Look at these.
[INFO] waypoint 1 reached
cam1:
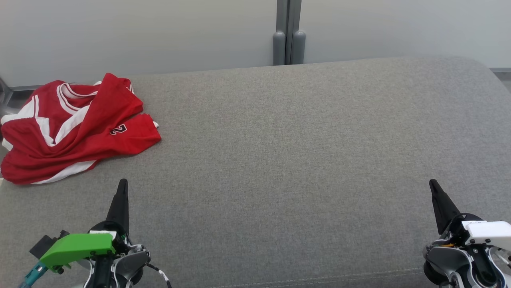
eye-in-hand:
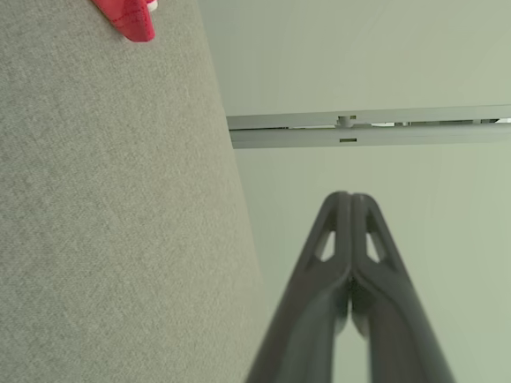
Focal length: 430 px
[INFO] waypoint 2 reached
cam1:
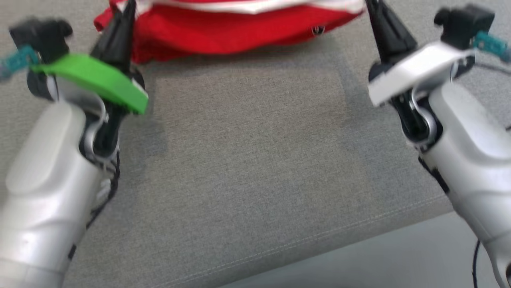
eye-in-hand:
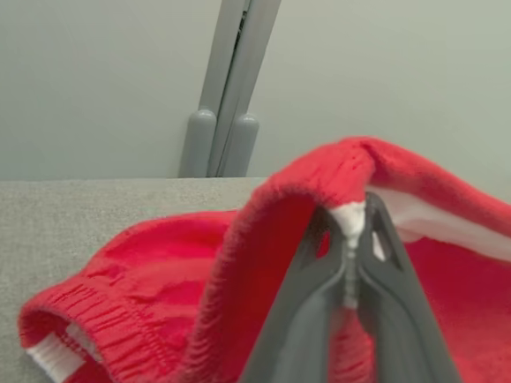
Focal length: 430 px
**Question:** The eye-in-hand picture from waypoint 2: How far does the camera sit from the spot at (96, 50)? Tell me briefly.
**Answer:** 0.555 meters or so.

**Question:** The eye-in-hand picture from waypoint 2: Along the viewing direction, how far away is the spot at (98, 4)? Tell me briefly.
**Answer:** Around 0.521 meters.

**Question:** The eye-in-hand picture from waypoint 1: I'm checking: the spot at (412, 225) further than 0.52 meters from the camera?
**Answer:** Yep.

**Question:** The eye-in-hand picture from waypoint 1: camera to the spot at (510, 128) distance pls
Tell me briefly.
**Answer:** 0.770 meters, roughly.

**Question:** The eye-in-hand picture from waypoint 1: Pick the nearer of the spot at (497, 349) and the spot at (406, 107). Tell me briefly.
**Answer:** The spot at (406, 107) is closer to the camera.

